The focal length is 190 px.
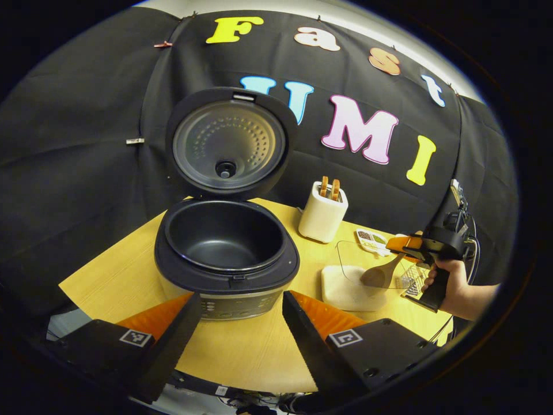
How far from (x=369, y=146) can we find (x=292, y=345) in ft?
2.921

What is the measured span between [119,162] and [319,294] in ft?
3.251

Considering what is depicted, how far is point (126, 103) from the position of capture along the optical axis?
49.8 cm

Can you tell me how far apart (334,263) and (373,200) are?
0.514 metres

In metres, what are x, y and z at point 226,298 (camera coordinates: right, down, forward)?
(-0.056, 0.127, 0.192)

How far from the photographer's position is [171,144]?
0.257 meters

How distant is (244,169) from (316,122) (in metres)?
0.567

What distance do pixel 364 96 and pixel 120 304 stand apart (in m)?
1.169

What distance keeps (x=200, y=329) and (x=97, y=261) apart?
307 mm

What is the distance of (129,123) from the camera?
22.63 inches

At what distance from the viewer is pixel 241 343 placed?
0.225 metres

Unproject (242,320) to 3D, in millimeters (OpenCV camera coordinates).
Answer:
(-52, 235, 273)

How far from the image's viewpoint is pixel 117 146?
559 mm

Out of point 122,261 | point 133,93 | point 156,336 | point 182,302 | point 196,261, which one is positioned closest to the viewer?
point 156,336

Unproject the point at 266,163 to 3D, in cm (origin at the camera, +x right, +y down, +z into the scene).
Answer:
(-1.8, -10.0, 36.2)

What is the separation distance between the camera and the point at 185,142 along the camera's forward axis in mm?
271

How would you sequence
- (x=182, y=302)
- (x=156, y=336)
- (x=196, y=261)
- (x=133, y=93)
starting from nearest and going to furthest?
1. (x=156, y=336)
2. (x=182, y=302)
3. (x=196, y=261)
4. (x=133, y=93)

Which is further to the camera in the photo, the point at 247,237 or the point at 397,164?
the point at 397,164

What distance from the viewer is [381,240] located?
70.5cm

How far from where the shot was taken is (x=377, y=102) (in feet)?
2.131

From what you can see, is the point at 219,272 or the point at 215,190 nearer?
the point at 219,272

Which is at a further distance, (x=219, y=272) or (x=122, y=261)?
(x=122, y=261)

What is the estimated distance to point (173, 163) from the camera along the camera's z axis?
286 mm
